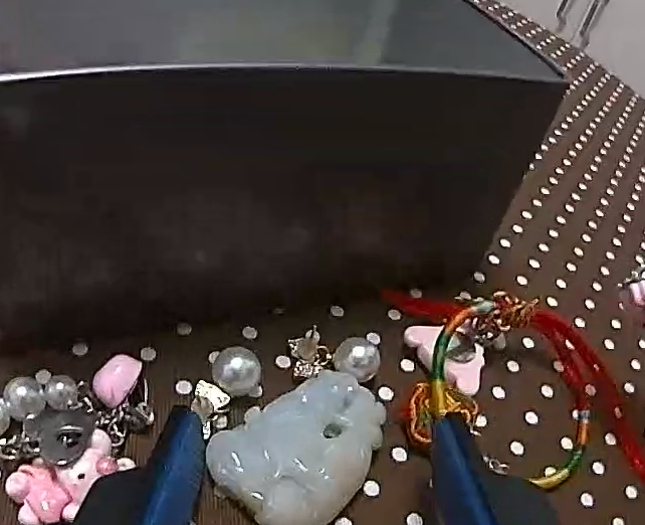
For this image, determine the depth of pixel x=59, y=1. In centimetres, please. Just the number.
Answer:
16.1
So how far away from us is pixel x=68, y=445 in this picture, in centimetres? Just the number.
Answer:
11.2
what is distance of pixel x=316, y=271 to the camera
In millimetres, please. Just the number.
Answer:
155
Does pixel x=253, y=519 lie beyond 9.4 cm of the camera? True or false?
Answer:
true
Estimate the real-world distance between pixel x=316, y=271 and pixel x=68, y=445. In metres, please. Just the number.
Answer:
0.073
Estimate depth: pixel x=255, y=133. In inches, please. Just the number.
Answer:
4.5
